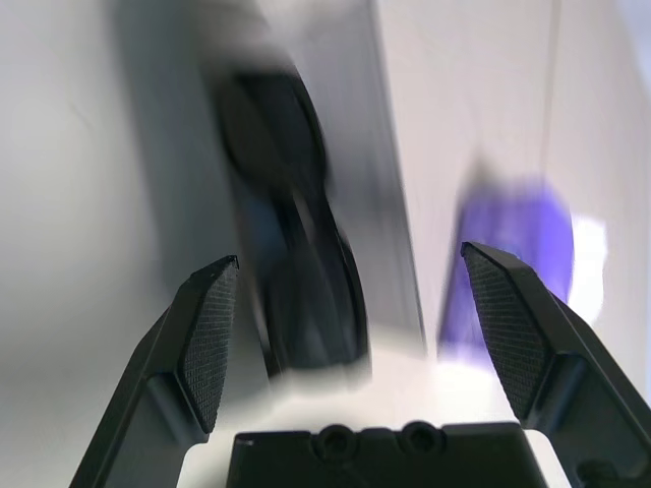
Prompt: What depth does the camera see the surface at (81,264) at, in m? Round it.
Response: 0.14 metres.

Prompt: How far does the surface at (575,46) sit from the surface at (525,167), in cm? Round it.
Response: 26 centimetres.

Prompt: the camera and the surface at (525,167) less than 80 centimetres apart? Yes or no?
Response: Yes.

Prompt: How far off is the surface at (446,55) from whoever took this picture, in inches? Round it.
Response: 12 inches.

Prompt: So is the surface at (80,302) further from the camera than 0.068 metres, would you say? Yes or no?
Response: Yes.

